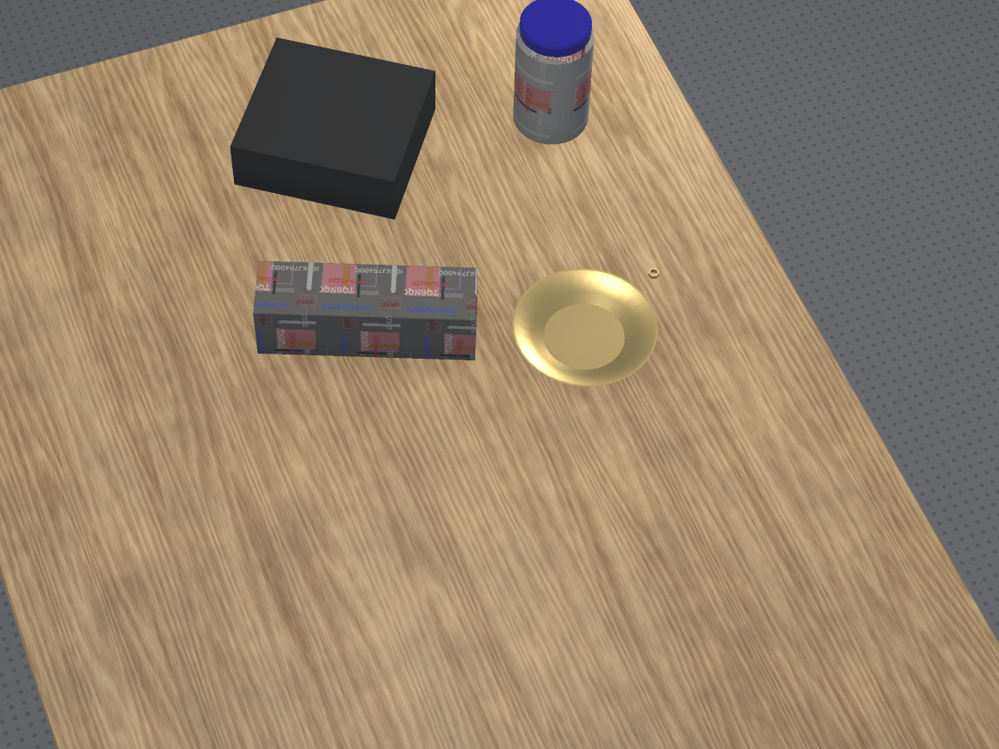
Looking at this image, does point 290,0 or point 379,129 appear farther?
point 290,0

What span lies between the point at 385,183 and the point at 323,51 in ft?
0.605

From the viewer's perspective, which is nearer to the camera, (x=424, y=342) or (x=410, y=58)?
(x=424, y=342)

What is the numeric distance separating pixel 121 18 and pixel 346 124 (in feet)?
4.335

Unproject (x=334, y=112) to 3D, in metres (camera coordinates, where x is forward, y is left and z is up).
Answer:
(2.447, 0.168, 0.266)

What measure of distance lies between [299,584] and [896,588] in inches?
21.63

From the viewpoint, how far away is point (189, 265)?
241.0 centimetres

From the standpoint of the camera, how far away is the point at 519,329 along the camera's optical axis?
92.52 inches

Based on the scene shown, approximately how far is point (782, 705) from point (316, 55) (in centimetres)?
84.1

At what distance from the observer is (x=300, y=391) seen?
7.632ft

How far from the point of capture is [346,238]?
2433mm

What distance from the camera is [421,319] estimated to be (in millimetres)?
2297

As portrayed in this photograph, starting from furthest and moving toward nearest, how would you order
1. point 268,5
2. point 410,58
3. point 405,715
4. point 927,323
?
point 268,5, point 927,323, point 410,58, point 405,715

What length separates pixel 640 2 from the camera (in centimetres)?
369.7

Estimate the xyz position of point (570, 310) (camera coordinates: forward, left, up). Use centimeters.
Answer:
(238.2, -7.1, 6.3)

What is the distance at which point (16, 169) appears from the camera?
2.476 meters

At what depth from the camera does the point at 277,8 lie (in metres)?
3.675

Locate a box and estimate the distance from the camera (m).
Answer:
(365, 310), 2.298 m
